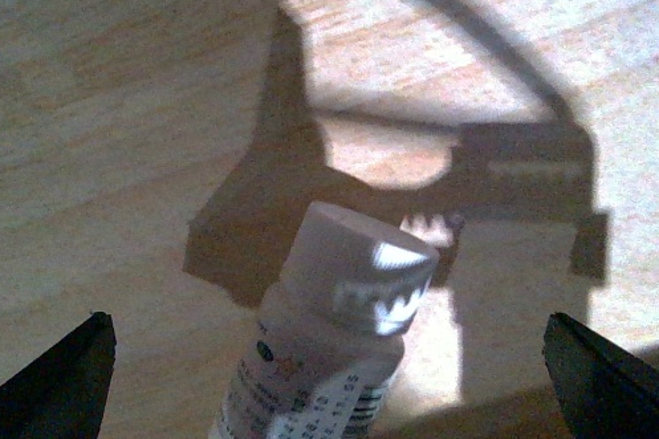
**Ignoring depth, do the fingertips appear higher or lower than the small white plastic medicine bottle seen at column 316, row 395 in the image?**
The fingertips are higher in the image.

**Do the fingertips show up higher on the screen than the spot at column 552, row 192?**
No.

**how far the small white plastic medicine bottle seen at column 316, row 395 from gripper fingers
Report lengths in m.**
Straight-line range from the fingertips to the small white plastic medicine bottle seen at column 316, row 395: 0.013 meters.

